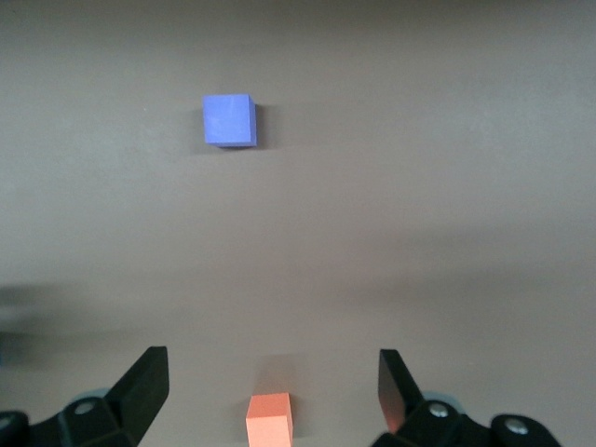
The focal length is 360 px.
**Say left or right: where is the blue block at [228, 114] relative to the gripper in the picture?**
left

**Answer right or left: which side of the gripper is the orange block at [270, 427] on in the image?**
left

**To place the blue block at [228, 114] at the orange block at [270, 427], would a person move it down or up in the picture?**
down

